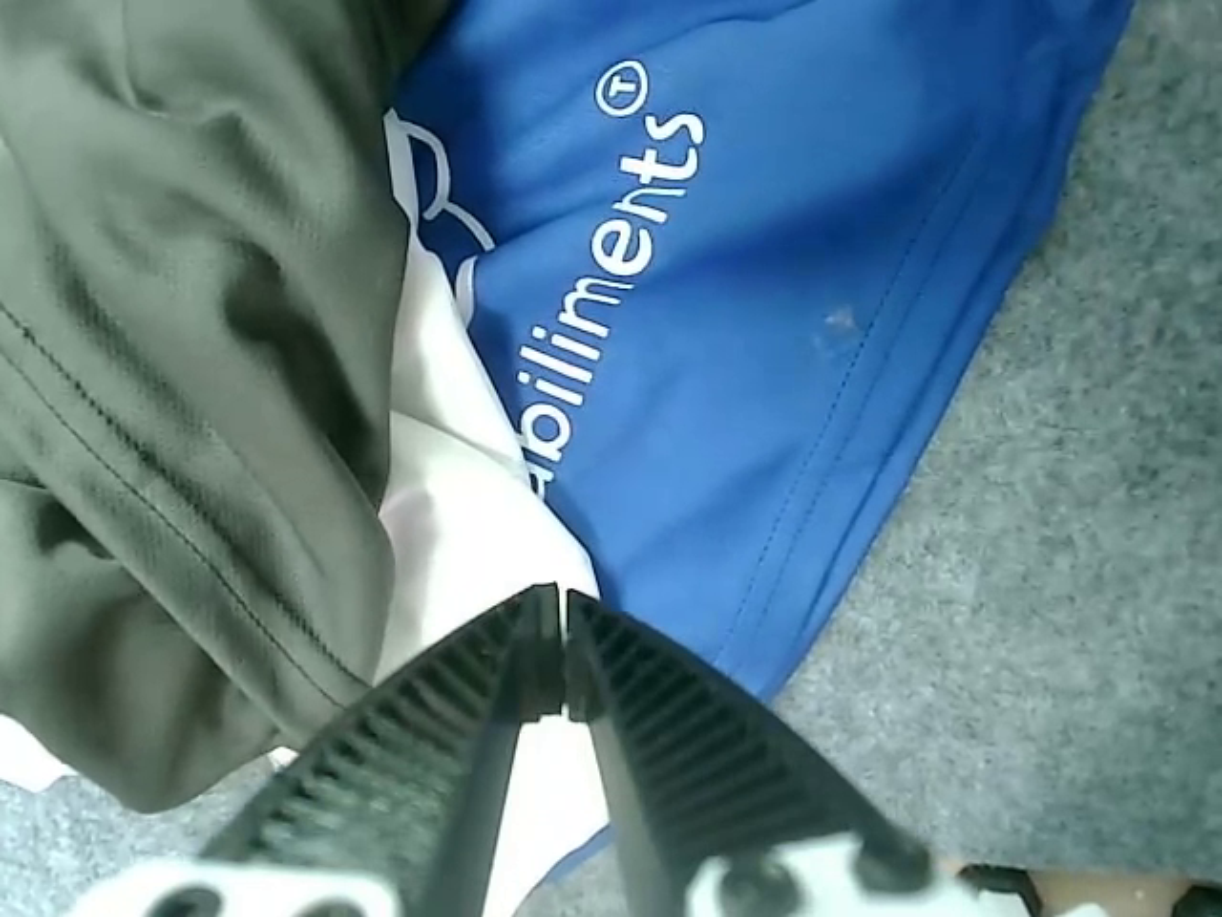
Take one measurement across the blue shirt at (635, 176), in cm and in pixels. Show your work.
Actual size ≈ 14.2 cm
Edges: (424, 59), (967, 360)
Size in the image = √((967 - 424)² + (360 - 59)²) = 621 px
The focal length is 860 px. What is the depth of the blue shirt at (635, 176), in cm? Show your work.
Distance from the camera = focal length × actual size / size in the image = 860 × 14.2 / 621 = 19.7 cm
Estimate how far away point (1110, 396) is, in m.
0.20
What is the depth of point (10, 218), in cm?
17.0
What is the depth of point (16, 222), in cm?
17.0
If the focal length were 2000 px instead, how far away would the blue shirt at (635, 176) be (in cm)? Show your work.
Distance from the camera = focal length × actual size / size in the image = 2000 × 14.2 / 621 = 45.7 cm
